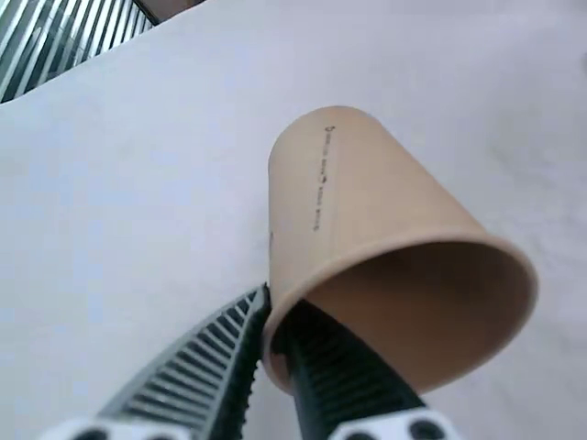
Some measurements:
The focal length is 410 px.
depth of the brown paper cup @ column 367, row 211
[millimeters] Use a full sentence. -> From where the picture was taken, the brown paper cup @ column 367, row 211 is about 111 millimeters away.
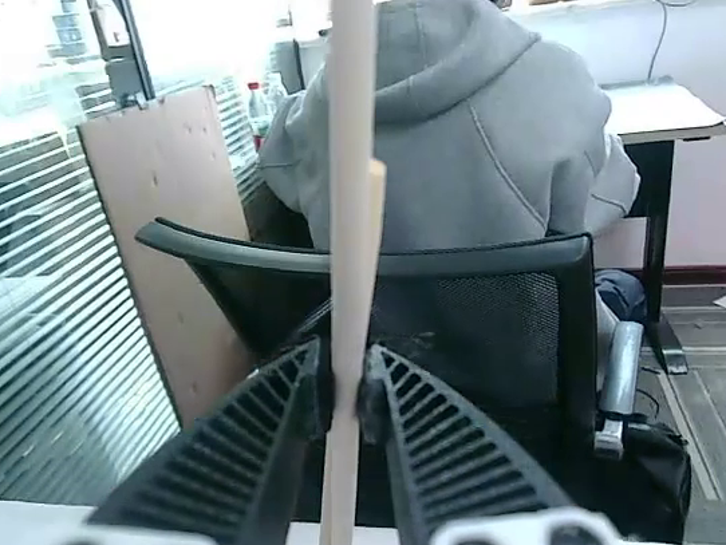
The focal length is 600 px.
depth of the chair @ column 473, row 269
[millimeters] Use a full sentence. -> From where the picture was taken, the chair @ column 473, row 269 is about 506 millimeters away.
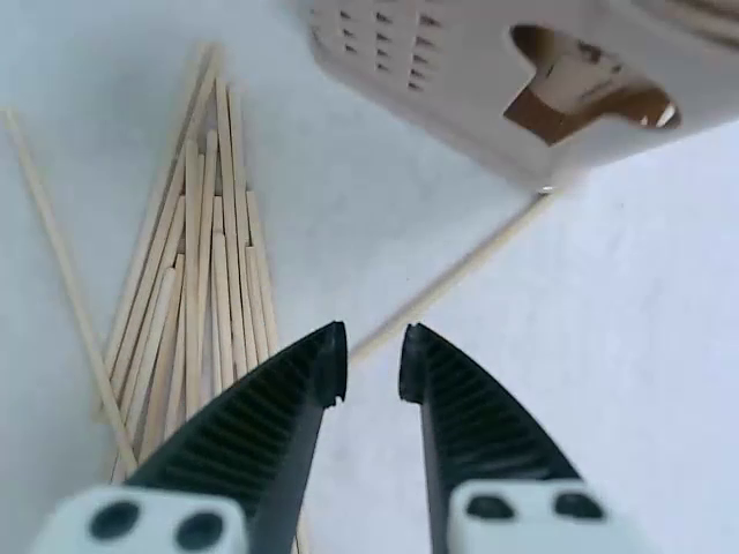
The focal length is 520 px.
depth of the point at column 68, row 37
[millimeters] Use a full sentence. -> From where the picture was taken, the point at column 68, row 37 is about 251 millimeters away.
